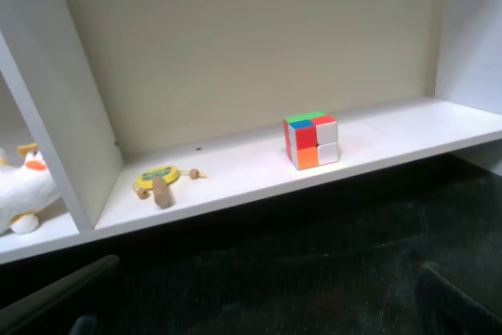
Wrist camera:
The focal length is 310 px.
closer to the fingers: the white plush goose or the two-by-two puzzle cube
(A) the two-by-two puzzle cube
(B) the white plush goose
A
